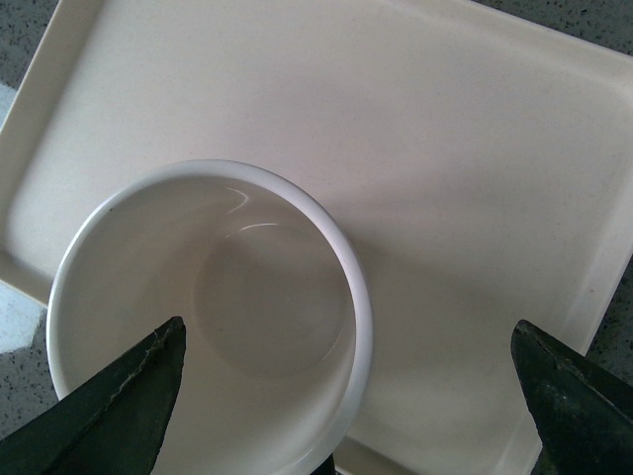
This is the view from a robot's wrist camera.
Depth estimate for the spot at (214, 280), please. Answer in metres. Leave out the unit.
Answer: 0.194
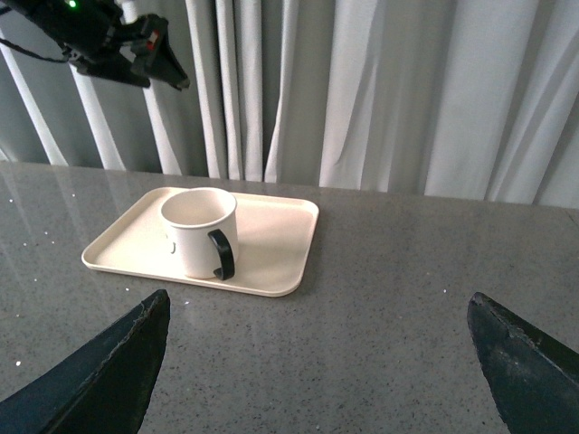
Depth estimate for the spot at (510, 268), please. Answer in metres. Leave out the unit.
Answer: 0.474
